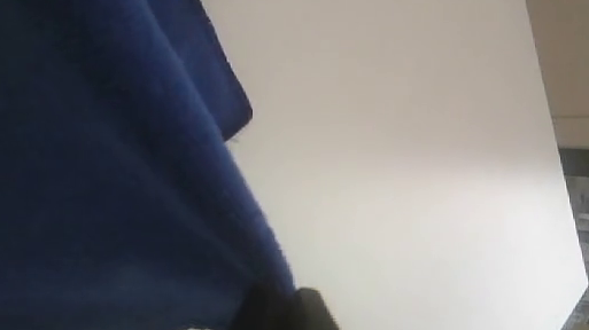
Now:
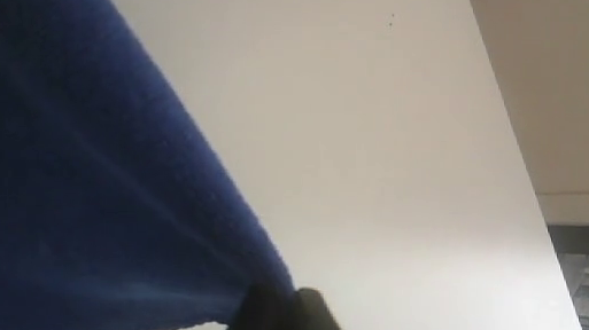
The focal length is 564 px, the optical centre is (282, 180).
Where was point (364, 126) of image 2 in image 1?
[403, 20]
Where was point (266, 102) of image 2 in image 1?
out of view
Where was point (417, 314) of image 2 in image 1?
[436, 190]
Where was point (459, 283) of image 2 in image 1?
[473, 169]
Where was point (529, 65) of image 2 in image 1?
out of view
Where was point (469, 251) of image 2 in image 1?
[483, 142]
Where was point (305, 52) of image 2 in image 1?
out of view
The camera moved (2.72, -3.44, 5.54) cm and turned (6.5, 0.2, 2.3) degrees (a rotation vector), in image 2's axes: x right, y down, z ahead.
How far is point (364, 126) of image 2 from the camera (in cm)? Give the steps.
Match in image 1: (403, 20)
Lens distortion: small
With the camera's turn undone = (403, 20) rotated by (-6.5, -0.2, -2.3) degrees = (393, 83)
Parallax in y = 83 - 126 = -43 px
Pixels from centre = 83 - 180 = -97 px
Depth = (focal length * move down - pixels from centre * move ahead) / parallax = (564 * (-3.44) - (-97) * 5.54) / (-43) = (-1940.16 - (-537.38)) / (-43) = -1402.78 / (-43) = 32.6 cm
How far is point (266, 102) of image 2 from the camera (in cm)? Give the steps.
Match in image 1: out of view, so can't triangulate
Estimated depth: about 28.6 cm
